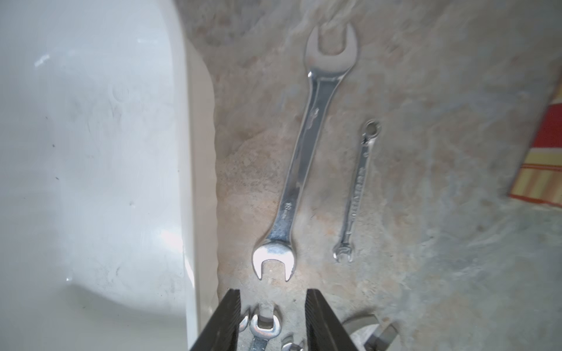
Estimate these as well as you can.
How far apart sideways are the gripper tips and the storage box at (91, 152), and in what direction? Answer: left 6.0 in
How far apart sideways are the gripper tips and the smaller wrench at (357, 192), and in what direction? Answer: right 2.4 in
How far apart sideways are the gripper tips and the big open-end wrench at (305, 152), and in what direction? Answer: right 0.8 in
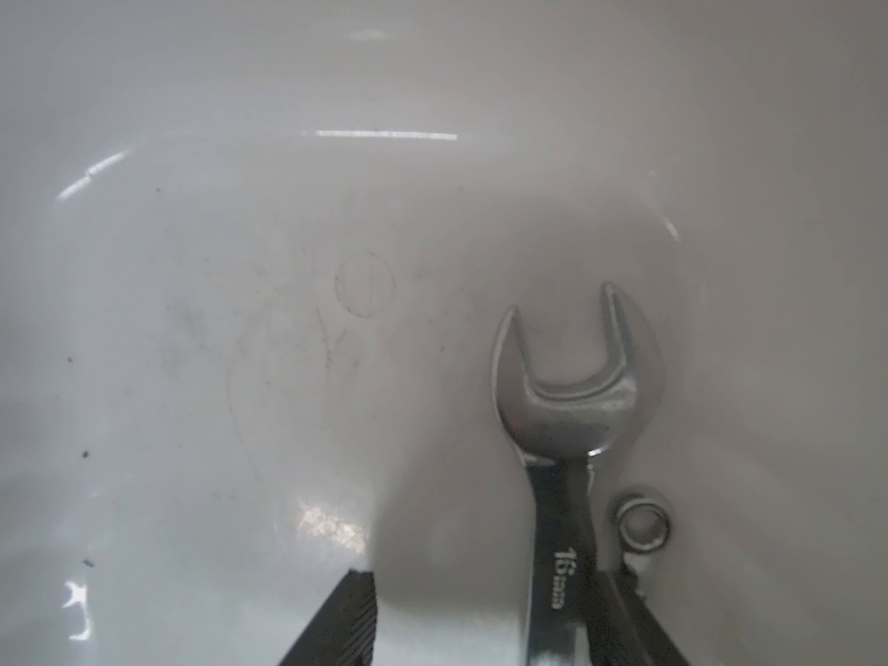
How far apart sideways are the gripper tips and the open-end wrench at (561, 519), and in what direction? Answer: right 0.6 in
How far apart sideways are the gripper tips and the smaller wrench at (644, 528), and in what direction? Answer: right 1.3 in
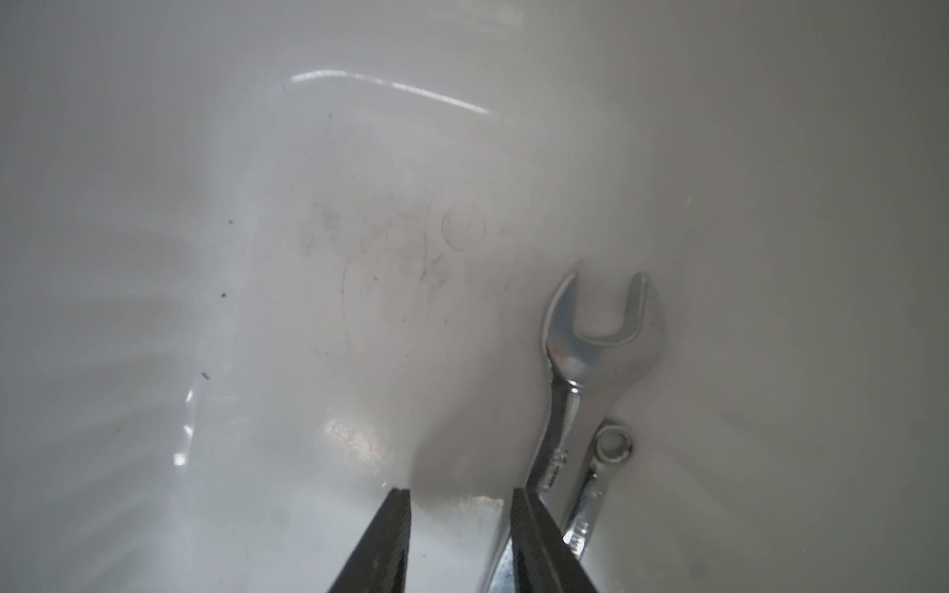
How far apart sideways are the gripper tips and the long silver open-ended wrench, and in what direction? Answer: right 1.5 in
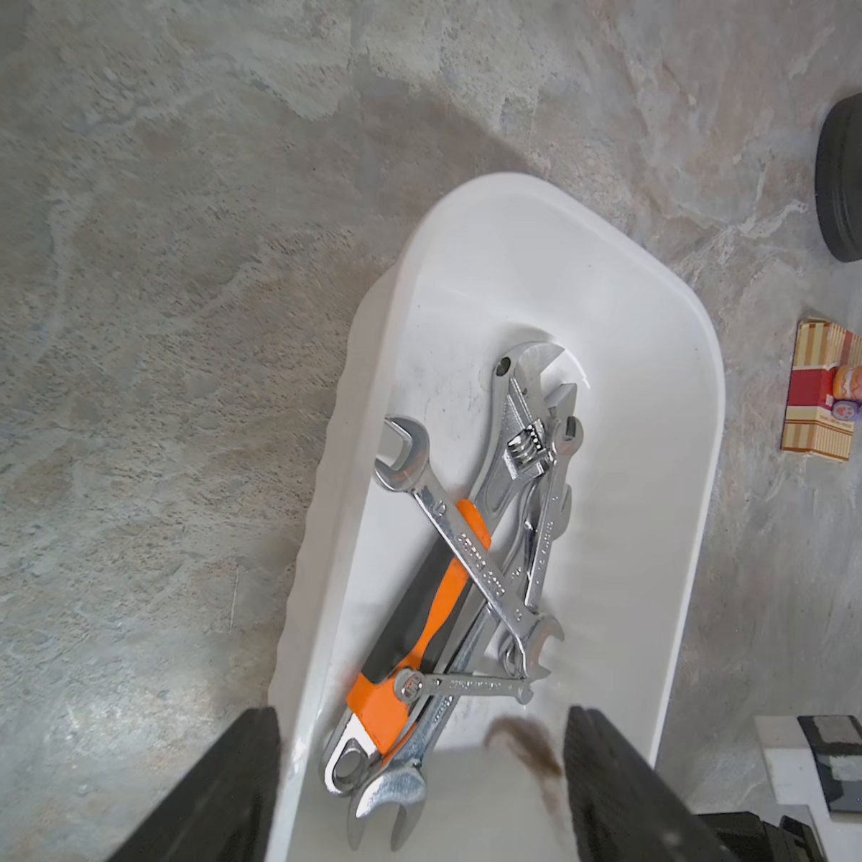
How far apart sideways are the gripper tips and the heaped wrenches at (465, 552), and in what direction? Answer: right 0.6 in
